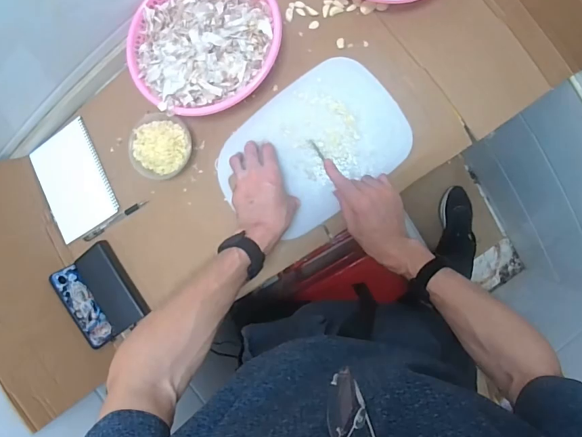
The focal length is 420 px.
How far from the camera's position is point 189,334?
0.414 metres

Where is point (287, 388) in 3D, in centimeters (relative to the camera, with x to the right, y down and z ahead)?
(-0.2, 15.1, 34.9)

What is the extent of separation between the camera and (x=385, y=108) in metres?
0.649

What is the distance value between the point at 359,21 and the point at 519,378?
58.8cm

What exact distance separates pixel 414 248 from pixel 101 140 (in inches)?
22.27

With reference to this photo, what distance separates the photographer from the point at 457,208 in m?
1.374

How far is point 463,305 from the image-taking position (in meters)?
0.469

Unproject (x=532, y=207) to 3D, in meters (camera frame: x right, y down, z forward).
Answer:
(0.705, -0.042, 1.068)

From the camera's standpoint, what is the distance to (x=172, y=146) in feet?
2.068

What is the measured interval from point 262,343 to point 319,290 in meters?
0.425

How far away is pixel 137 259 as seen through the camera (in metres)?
0.706

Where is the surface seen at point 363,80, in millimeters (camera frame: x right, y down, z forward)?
(119, -225, 649)

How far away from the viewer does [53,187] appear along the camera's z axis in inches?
27.80

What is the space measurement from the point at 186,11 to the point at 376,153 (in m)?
0.384

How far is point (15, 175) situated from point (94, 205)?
0.181 m

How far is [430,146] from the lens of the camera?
2.128 ft

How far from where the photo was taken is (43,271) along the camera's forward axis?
63.8 centimetres

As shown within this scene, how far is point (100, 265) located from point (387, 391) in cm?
59.9
